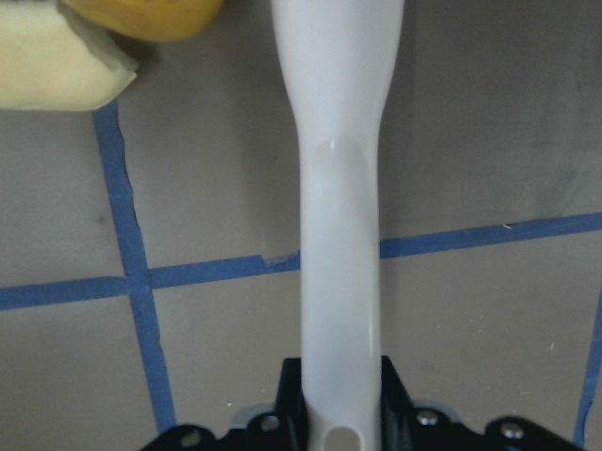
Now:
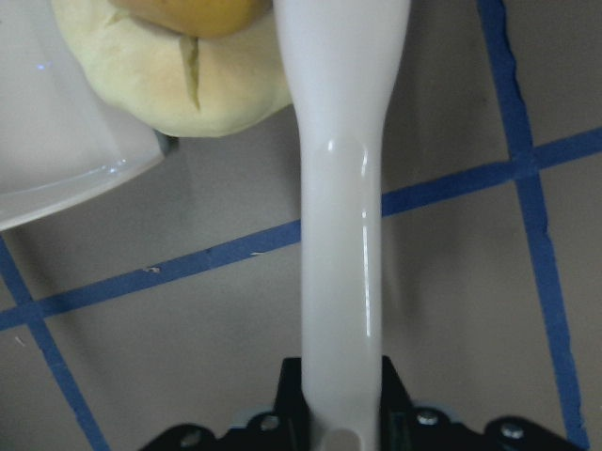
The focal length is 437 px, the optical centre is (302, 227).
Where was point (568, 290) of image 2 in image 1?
[177, 393]
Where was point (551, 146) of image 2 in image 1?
[164, 269]
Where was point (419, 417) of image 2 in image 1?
on the gripper
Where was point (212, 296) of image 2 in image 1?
out of view
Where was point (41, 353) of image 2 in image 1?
out of view
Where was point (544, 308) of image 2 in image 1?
[155, 407]
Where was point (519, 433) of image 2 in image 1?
on the gripper
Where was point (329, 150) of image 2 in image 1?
moved
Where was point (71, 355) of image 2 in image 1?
out of view
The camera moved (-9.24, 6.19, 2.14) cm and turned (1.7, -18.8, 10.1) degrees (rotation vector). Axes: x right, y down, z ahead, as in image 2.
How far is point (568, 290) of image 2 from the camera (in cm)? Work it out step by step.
Match in image 1: (177, 393)
Lens distortion: small
With the camera's turn undone = (177, 393) rotated by (-1.7, 18.8, -10.1) degrees = (354, 410)
Parallax in x = 354 - 568 = -214 px
Pixels from centre = 354 - 302 = 52 px
Depth = (focal length * move right - pixels from centre * move ahead) / parallax = (437 * (-9.24) - 52 * 2.14) / (-214) = (-4037.88 - 111.28) / (-214) = -4149.16 / (-214) = 19.4 cm
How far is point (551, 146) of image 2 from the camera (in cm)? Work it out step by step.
Match in image 1: (164, 269)
Lens distortion: small
With the camera's turn undone = (164, 269) rotated by (-1.7, 18.8, -10.1) degrees = (321, 290)
Parallax in x = 321 - 551 = -230 px
Pixels from centre = 321 - 302 = 19 px
Depth = (focal length * move right - pixels from centre * move ahead) / parallax = (437 * (-9.24) - 19 * 2.14) / (-230) = (-4037.88 - 40.66) / (-230) = -4078.54 / (-230) = 17.7 cm
